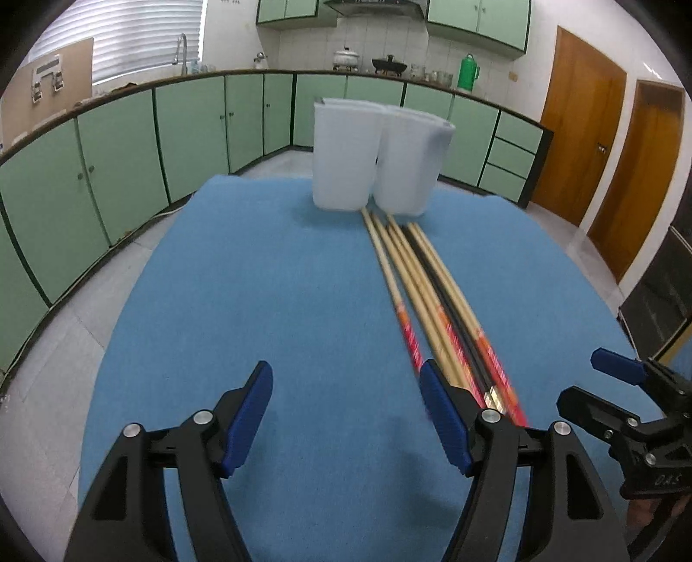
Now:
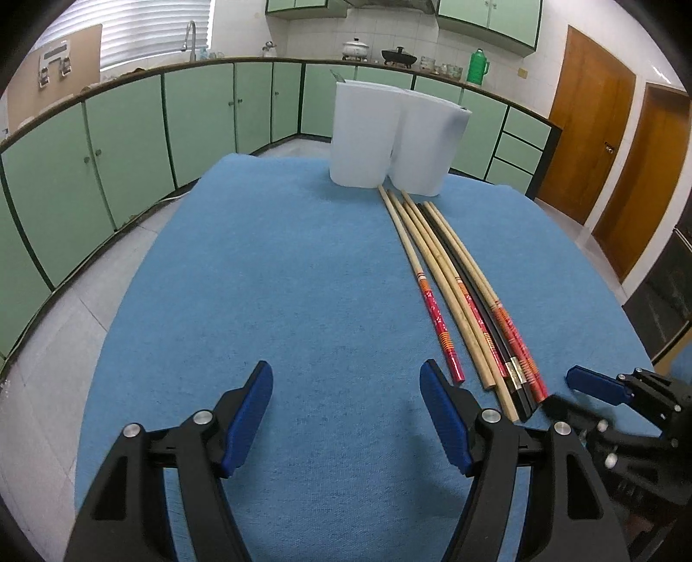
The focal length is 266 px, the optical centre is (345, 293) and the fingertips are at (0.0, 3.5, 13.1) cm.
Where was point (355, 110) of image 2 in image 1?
[336, 133]
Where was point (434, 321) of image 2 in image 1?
[412, 354]
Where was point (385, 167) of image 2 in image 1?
[369, 188]
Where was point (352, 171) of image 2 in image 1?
[335, 194]
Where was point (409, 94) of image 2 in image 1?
[391, 113]
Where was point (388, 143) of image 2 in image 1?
[370, 165]
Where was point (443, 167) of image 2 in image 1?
[428, 186]
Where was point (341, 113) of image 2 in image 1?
[322, 137]
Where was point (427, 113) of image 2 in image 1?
[409, 132]
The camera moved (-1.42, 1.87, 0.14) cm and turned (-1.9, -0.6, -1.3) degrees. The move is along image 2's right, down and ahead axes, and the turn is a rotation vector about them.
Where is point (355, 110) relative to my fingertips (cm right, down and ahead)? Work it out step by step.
Match in image 1: (336, 133)
Lens distortion: too large to triangulate
Depth by eye ≈ 21.8 cm
Right of the camera ≈ 1.0 cm
Down from the camera ≈ -18.2 cm
Offset = (right, down, depth) - fingertips = (1.0, -18.2, 21.8) - (0.0, 3.5, 13.1) = (1.0, -21.7, 8.7) cm
Between the fingers? no
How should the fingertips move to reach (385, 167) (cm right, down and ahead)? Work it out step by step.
Match in image 1: (369, 188)
Lens distortion: too large to triangulate
Depth by eye ≈ 28.2 cm
Right of the camera ≈ 4.6 cm
Down from the camera ≈ -14.7 cm
Offset = (right, down, depth) - fingertips = (4.6, -14.7, 28.2) - (0.0, 3.5, 13.1) = (4.6, -18.2, 15.1) cm
Between the fingers? no
